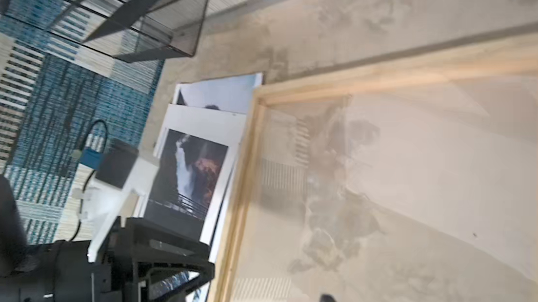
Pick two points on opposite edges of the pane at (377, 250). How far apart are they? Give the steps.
Physical span ≈ 29.1 cm
Edge pixels: (241, 247), (536, 254)
Span in the image = √((536 - 241)² + (254 - 247)²) = 295 px
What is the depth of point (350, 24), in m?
0.393
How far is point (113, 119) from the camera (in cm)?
86.1
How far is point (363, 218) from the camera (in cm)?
31.1
